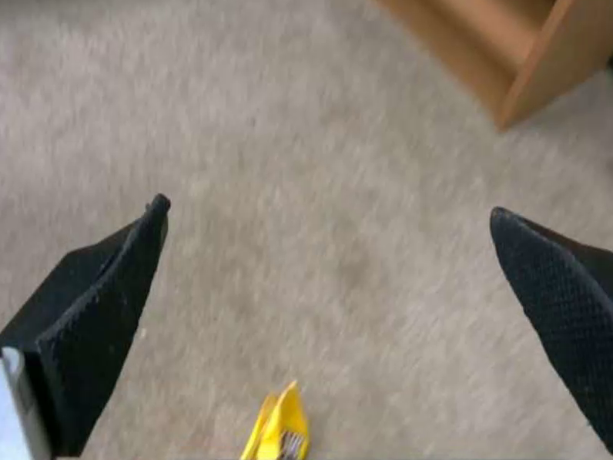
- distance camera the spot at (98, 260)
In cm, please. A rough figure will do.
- 9 cm.
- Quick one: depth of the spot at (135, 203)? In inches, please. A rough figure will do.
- 13 in.
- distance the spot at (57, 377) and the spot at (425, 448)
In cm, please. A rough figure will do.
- 25 cm.
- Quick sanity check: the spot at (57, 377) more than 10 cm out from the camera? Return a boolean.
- False
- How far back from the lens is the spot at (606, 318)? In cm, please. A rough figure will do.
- 8 cm.
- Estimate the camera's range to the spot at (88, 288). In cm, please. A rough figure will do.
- 8 cm.
